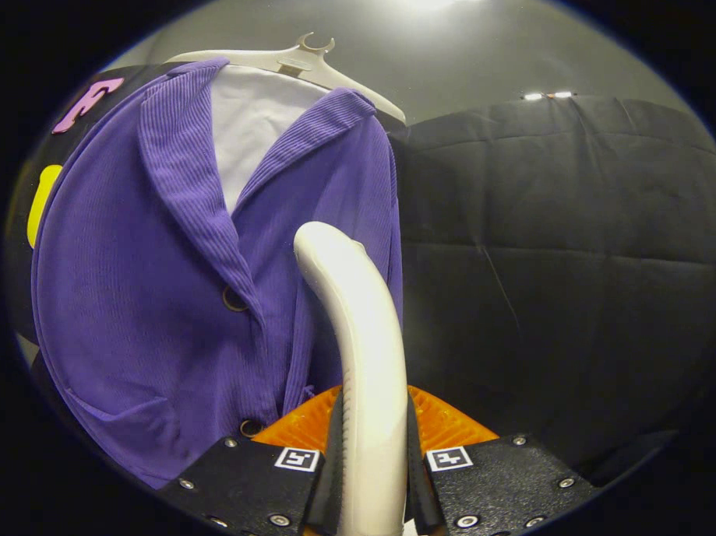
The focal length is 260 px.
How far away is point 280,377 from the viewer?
170mm

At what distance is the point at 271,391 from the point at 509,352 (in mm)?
531

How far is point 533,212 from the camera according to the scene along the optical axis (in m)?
0.496

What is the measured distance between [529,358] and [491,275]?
0.813ft

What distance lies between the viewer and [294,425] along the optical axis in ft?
0.292

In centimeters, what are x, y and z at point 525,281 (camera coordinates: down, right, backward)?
(3.1, 37.6, -48.7)

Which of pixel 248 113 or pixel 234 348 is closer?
pixel 234 348

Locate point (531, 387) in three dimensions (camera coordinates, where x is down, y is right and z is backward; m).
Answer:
(0.305, 0.386, -0.414)

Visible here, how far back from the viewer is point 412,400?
10.8cm

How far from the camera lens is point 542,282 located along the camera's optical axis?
45.6 cm

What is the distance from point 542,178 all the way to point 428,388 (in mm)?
711

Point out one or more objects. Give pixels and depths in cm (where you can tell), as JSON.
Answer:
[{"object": "white shirt", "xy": [250, 127], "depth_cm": 18.1}, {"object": "purple jacket", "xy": [181, 298], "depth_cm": 14.1}, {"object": "garment steamer", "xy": [358, 352], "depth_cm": 11.4}, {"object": "black padded wall", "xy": [569, 258], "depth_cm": 41.3}, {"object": "dark button", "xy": [234, 299], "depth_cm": 15.8}, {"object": "white hanger", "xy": [305, 61]}]

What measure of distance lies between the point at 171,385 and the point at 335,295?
0.146 m

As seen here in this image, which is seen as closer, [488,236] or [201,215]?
[201,215]

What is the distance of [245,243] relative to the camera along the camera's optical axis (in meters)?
0.167

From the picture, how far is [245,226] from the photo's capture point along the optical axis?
169 mm

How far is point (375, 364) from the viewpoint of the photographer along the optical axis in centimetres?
11.0

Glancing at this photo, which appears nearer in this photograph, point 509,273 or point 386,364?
point 386,364
